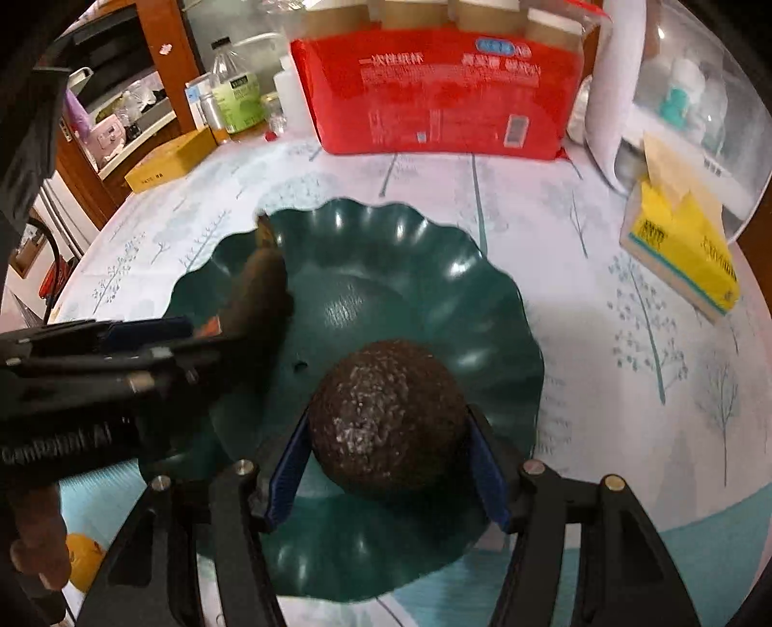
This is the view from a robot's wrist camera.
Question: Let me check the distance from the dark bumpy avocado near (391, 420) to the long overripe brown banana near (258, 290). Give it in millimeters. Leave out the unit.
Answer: 104

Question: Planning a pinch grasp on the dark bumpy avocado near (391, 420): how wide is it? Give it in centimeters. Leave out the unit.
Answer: 5.6

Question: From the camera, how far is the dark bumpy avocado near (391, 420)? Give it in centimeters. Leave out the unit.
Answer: 8.6

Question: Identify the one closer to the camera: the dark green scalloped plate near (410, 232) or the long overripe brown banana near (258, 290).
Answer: long overripe brown banana

